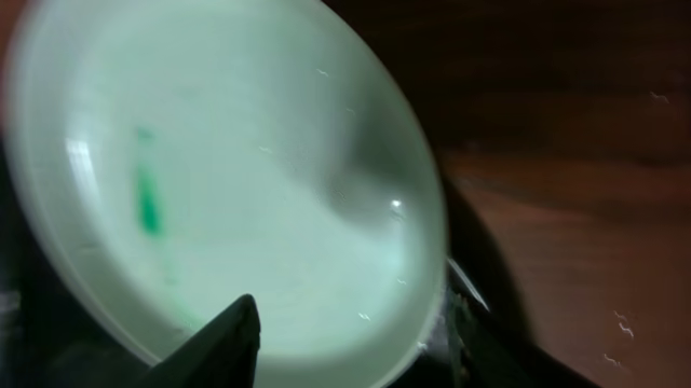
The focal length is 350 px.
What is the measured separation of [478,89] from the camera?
0.442 ft

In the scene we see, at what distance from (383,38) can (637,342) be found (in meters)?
0.156

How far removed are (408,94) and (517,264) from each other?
0.270ft

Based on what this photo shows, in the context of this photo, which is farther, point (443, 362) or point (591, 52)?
point (443, 362)

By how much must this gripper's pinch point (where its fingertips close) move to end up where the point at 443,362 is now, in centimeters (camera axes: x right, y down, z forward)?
(4.3, 3.7, 5.3)

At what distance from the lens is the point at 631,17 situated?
119 mm

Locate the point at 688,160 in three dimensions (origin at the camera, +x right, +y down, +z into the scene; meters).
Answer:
(0.121, -0.011, 0.121)

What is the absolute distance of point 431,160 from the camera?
0.455 feet

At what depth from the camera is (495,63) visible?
0.433ft

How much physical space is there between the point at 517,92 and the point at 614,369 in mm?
118

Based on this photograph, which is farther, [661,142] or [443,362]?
[443,362]

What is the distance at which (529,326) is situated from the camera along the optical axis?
0.476 feet

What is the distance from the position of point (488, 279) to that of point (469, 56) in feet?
0.297

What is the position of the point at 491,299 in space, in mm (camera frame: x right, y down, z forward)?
(63, 45, 147)

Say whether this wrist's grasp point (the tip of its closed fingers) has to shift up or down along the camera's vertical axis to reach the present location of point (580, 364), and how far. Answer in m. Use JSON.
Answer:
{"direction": "down", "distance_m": 0.036}

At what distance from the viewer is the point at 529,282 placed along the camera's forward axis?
14.2 centimetres

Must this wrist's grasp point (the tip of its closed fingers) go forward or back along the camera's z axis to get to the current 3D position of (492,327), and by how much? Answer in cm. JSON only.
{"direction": "back", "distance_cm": 2.5}

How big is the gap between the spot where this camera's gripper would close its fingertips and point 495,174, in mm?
86

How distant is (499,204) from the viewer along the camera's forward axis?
0.459ft

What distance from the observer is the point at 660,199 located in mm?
126

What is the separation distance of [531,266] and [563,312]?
0.023 metres

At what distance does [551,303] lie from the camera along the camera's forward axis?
0.464 ft

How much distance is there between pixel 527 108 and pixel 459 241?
5.9 centimetres

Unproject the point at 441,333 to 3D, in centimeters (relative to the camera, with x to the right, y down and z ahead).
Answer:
(4.1, 5.9, 14.5)
